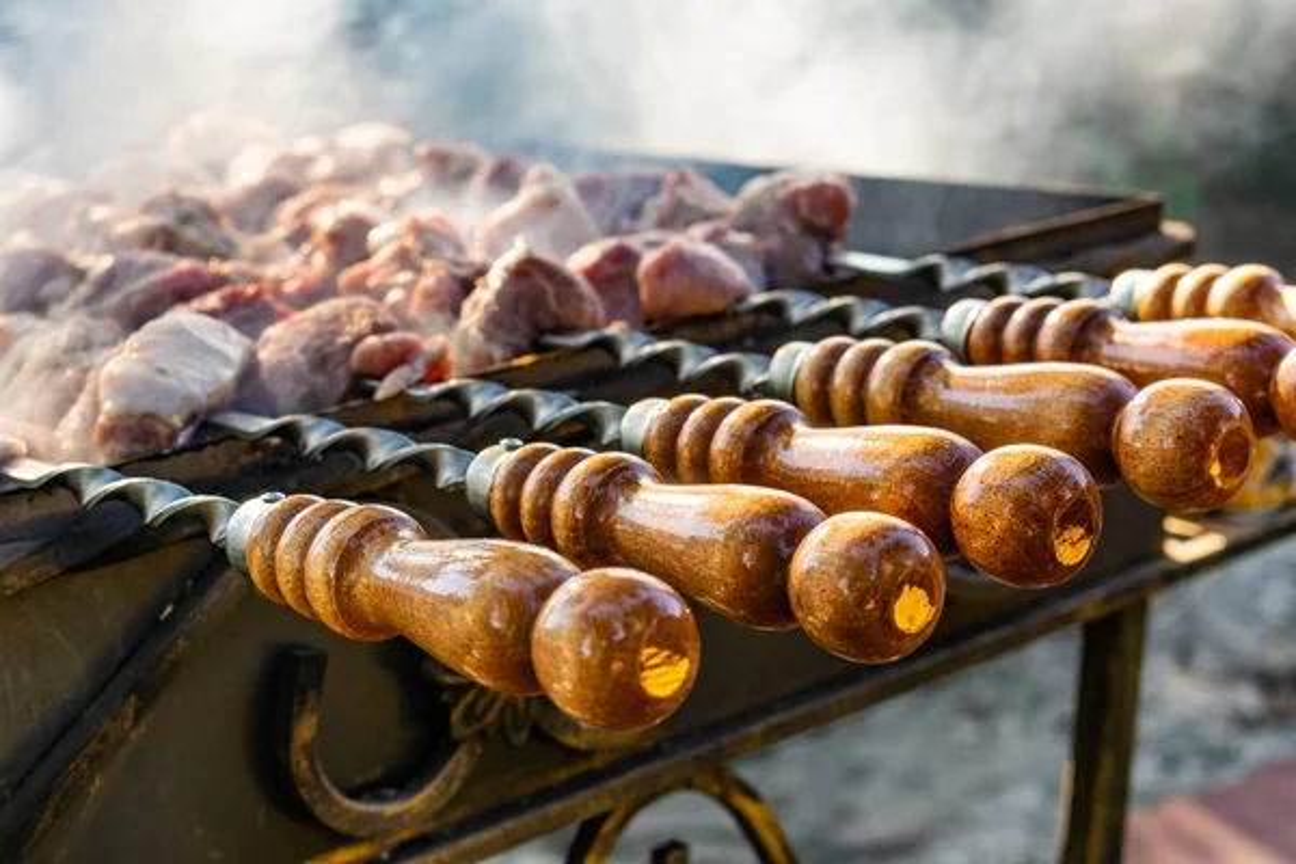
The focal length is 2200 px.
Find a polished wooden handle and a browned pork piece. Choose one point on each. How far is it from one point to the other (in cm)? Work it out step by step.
Polished wooden handle: at (878, 474), depth: about 49.3 cm
Browned pork piece: at (156, 387), depth: about 72.5 cm
Offset in the image plane: about 21.4 cm
Depth offset = 72.5 - 49.3 = 23.2 cm
Distance = sqrt(offset in the image plane^2 + depth offset^2) = sqrt(21.4^2 + 23.2^2) = 31.6 cm
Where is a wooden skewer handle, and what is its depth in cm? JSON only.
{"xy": [1031, 411], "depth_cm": 52.9}
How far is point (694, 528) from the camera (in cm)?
47.1
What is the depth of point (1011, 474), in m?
0.468
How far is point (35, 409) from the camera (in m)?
0.766
